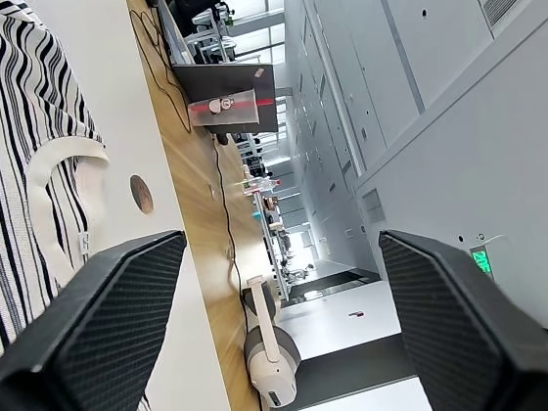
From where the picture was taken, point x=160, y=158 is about 45.6 centimeters away.
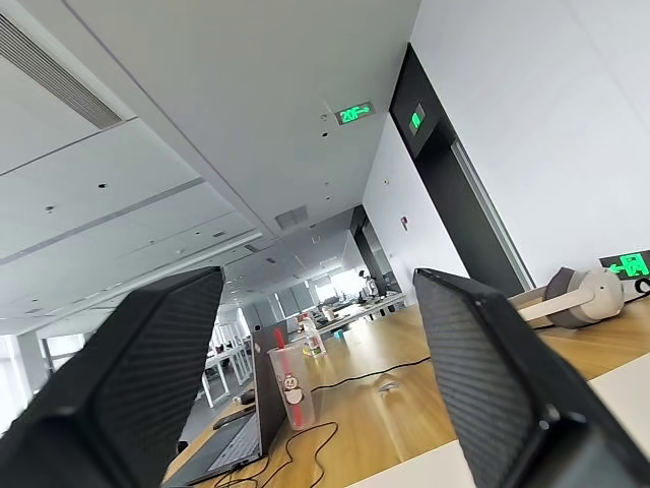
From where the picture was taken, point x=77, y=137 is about 201.6 centimeters away.
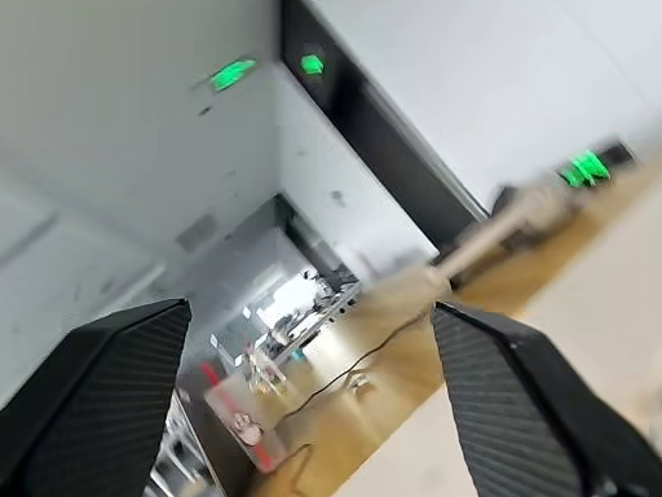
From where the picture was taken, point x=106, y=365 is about 6.5 centimeters away.
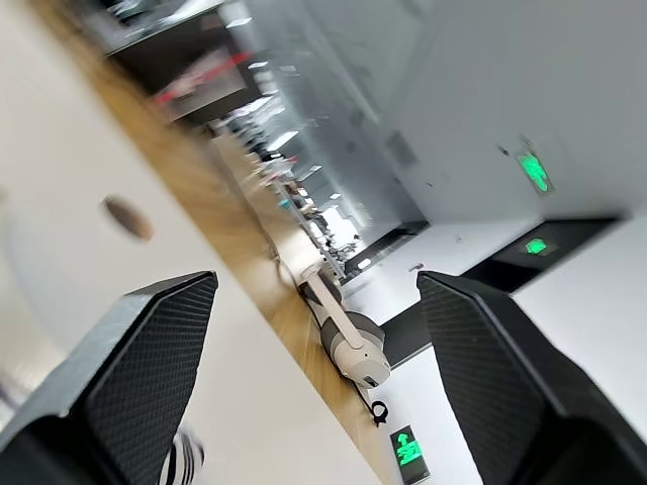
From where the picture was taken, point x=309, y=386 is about 38.8 centimeters away.
